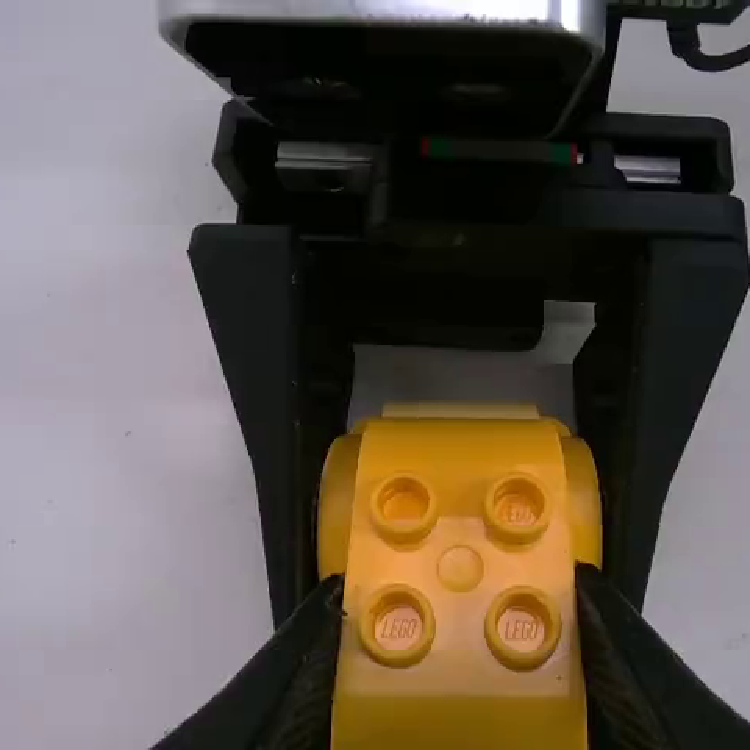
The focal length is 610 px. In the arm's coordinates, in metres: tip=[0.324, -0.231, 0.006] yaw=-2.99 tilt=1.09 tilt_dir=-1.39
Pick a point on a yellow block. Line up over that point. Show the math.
Yellow block: pixel (460, 519)
Going straight down, the gripper lands at: (460, 602)
Error right in the image ≈ 0.000 m
Error up in the image ≈ 0.008 m
Image right, in the arm's axes = (cos(yaw), sin(yaw)) = (cos(-2.99), sin(-2.99)) = (-0.989, -0.151)
Image up, in the arm's axes = (-sin(yaw), cos(yaw)) = (0.151, -0.989)
Move = error right · image right + error up · image up = 0.000 · (-0.989, -0.151) + 0.008 · (0.151, -0.989) = (0.001, -0.008) m
New position = tip + move = (0.324, -0.231) + (0.001, -0.008) = (0.325, -0.239) m
Length of the move = √(0.001² + (-0.008)²) = 0.008 m
Already lined up (within 0.02 m)? 0.008 < 0.02, so yes
